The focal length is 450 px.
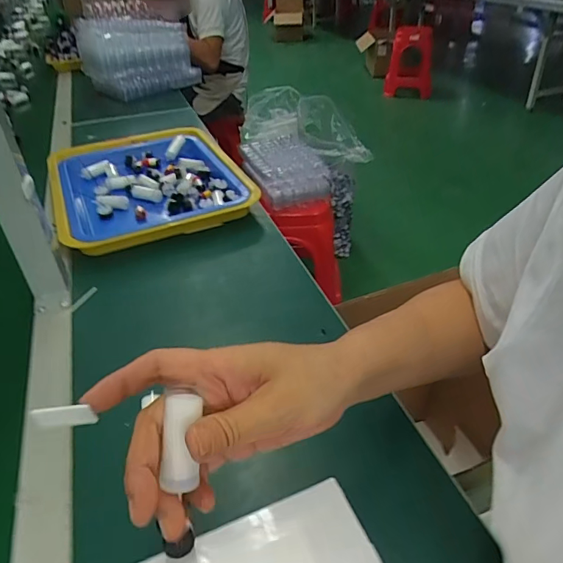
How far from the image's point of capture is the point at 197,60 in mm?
1655

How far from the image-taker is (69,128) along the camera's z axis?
3.597ft

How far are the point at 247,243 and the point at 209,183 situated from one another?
16.7 centimetres

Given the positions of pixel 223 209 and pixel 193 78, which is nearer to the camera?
pixel 223 209

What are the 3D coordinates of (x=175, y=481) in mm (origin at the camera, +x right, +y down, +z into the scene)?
(-55, 104, 235)

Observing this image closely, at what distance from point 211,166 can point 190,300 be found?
33.6cm

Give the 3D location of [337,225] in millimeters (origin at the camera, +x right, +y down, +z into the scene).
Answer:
(218, -216, 1751)

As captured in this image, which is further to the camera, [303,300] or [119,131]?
[119,131]

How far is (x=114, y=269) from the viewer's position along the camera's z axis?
2.024ft

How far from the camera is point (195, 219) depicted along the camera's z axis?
650mm

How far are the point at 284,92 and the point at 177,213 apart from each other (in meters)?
1.854

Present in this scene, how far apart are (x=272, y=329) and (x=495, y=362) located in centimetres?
27.9

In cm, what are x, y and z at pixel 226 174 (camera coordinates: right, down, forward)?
(-9.1, -17.6, 74.4)

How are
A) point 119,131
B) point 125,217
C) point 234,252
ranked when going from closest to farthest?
point 234,252, point 125,217, point 119,131

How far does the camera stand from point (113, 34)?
1.172m

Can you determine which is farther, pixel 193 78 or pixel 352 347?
pixel 193 78

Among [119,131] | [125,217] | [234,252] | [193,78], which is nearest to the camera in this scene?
[234,252]

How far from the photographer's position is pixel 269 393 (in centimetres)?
24.6

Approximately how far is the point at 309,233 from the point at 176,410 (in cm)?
108.3

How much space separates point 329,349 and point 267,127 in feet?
6.992

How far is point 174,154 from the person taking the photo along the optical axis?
2.834 ft

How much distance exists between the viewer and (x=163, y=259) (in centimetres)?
62.8

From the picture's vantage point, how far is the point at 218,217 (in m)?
0.666
